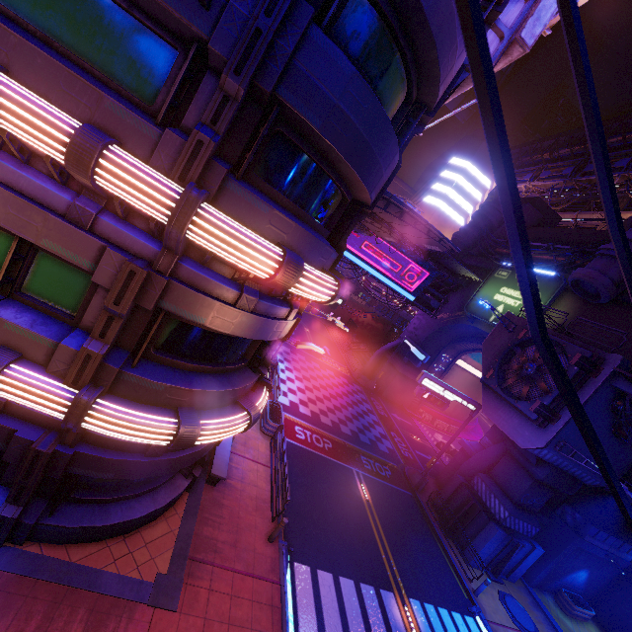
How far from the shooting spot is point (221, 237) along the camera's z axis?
19.3 ft

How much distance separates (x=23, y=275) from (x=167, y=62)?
517 cm

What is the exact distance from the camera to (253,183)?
670 centimetres

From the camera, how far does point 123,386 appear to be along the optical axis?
704cm

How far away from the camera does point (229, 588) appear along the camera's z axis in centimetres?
955

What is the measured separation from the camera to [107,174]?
5301 millimetres

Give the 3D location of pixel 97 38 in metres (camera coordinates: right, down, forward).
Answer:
(-3.96, -5.03, 5.71)

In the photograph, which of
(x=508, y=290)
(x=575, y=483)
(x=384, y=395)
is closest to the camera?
(x=575, y=483)

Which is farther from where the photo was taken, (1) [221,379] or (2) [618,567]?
(2) [618,567]

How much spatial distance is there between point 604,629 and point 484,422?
4448 cm

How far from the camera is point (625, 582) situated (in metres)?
20.0

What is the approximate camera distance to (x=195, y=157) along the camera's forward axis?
5660mm

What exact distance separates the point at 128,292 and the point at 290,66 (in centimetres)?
515

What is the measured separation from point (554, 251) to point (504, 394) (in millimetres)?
14638

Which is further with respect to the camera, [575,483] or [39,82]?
[575,483]

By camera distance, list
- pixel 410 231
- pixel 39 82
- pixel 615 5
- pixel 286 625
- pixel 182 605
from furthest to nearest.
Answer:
pixel 615 5 > pixel 410 231 > pixel 286 625 > pixel 182 605 > pixel 39 82

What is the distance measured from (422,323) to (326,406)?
17975 mm

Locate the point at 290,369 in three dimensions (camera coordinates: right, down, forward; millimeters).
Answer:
(-2225, 4755, 27922)

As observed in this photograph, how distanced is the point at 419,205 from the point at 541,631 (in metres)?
54.1

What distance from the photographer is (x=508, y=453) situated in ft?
63.9

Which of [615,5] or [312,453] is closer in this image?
[312,453]

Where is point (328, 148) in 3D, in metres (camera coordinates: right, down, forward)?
(0.26, -3.52, 6.65)

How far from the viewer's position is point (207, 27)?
5.34 metres
